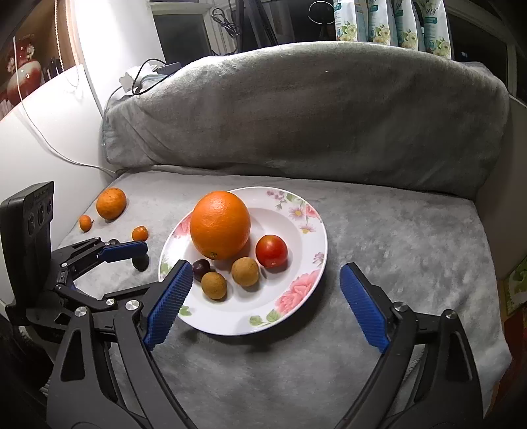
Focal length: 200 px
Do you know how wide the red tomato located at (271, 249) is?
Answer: 0.030 m
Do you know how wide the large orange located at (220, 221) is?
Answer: 0.062 m
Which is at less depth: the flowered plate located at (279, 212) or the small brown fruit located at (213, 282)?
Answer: the small brown fruit
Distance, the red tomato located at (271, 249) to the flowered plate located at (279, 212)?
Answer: 0.060 m
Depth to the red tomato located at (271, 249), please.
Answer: 0.187 m
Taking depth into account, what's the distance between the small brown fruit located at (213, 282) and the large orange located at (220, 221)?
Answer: 0.058 m
